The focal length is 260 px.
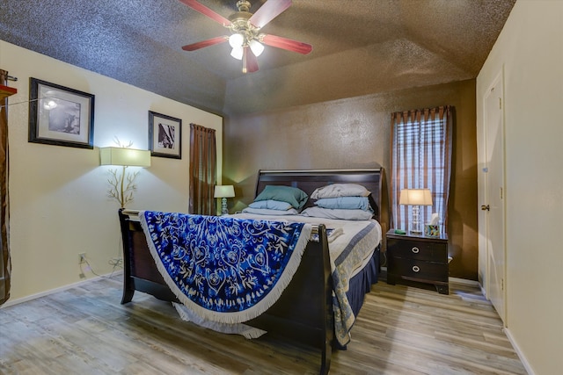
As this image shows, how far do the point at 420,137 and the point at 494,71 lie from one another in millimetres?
1091

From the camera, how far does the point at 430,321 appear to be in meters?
2.20

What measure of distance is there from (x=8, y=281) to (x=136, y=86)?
266 centimetres

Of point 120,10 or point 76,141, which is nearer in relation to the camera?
point 120,10

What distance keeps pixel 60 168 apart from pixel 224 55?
240 centimetres

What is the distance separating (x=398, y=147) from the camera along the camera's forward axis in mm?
3514

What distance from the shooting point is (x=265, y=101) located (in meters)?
4.47

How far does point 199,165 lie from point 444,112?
379 cm

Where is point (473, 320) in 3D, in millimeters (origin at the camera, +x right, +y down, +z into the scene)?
(1659, 1154, 2211)

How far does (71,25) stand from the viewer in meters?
2.58

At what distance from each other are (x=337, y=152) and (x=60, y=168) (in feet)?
11.7

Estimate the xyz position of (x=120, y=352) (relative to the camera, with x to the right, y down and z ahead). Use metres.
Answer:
(-1.13, 1.16, 1.80)

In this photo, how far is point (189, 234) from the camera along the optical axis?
1966 mm

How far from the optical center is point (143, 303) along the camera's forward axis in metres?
2.54

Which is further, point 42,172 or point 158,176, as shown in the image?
point 158,176

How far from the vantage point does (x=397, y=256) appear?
3.01m

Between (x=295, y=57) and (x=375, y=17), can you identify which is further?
(x=295, y=57)

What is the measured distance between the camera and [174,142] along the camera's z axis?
4.15 m

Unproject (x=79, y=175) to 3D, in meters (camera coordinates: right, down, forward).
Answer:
(-2.39, -0.15, 3.04)

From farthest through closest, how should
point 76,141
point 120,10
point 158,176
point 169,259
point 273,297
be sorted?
point 158,176, point 76,141, point 120,10, point 169,259, point 273,297

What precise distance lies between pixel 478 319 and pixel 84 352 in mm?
3145

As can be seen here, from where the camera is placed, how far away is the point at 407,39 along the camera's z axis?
2.86 metres

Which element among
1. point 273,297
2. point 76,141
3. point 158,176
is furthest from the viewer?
point 158,176
